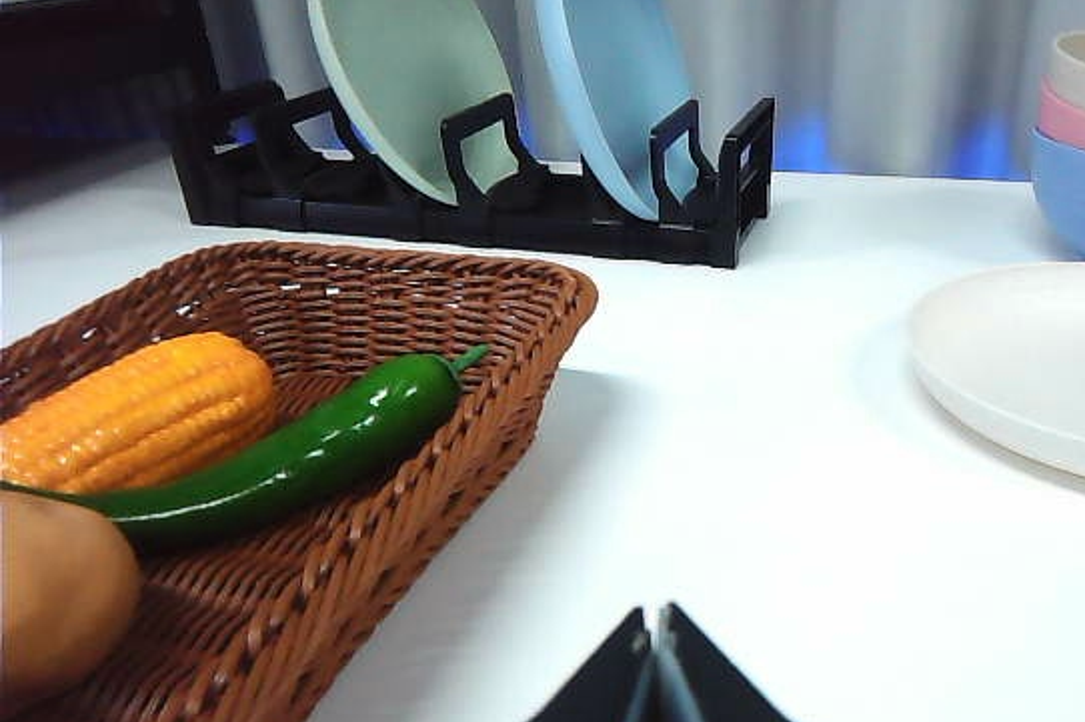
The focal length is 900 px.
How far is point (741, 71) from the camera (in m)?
0.720
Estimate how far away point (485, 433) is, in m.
0.282
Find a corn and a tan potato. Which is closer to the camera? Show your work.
Corn: pixel (139, 411), depth ≈ 30.0 cm
Tan potato: pixel (59, 589), depth ≈ 22.6 cm
Compare the depths: 22.6 < 30.0
Closer: tan potato
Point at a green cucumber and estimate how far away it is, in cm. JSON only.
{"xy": [303, 457], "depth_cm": 31.0}
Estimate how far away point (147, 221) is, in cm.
65.5
